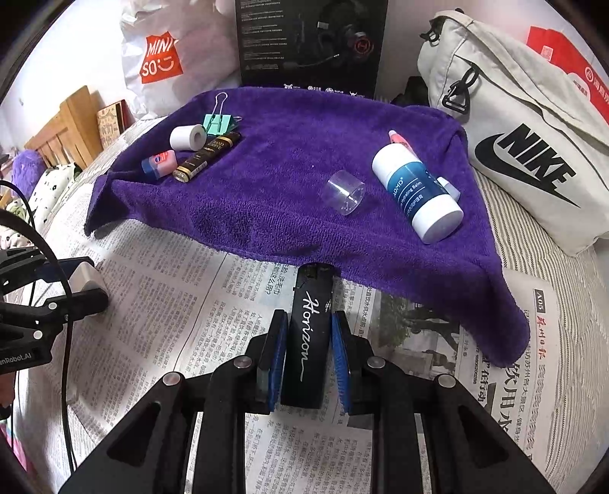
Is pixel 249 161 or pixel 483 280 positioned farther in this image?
pixel 249 161

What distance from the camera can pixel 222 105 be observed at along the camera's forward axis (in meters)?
0.251

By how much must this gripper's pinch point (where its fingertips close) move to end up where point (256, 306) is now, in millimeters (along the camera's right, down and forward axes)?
(-32, -9, 2)

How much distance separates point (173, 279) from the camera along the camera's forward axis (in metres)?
0.139

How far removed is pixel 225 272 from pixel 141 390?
0.096m

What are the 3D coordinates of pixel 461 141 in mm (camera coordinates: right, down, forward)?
(167, -128, 193)

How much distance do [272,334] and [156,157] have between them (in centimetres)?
20.5

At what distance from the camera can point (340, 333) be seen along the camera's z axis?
0.098 meters

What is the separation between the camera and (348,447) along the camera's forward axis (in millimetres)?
89

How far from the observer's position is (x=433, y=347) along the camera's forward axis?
117 millimetres

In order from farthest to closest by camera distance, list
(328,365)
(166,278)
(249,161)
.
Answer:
(249,161) > (166,278) > (328,365)

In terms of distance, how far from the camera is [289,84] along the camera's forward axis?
11.07 inches

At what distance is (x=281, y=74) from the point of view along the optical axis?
0.267 metres

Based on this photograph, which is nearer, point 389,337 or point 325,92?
point 389,337

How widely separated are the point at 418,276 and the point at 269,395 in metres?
0.091

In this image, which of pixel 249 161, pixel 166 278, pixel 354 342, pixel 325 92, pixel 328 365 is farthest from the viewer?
pixel 325 92

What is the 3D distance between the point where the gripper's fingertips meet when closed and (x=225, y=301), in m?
0.052

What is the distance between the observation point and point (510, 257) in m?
0.152

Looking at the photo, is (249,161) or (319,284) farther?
(249,161)

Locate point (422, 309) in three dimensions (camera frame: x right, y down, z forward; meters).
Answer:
(0.069, 0.032, 0.129)

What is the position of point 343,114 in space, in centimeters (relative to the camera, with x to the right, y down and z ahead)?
(4.0, -16.7, 23.3)

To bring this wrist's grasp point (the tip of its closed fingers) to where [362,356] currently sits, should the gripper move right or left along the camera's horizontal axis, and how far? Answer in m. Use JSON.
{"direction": "right", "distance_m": 0.019}

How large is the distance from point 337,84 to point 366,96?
0.149ft

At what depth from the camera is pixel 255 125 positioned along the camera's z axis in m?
0.236

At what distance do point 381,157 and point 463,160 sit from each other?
0.086m

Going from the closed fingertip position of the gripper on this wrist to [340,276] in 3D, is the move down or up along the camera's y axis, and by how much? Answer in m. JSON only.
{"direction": "up", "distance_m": 0.026}

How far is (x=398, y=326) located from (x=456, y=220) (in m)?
0.079
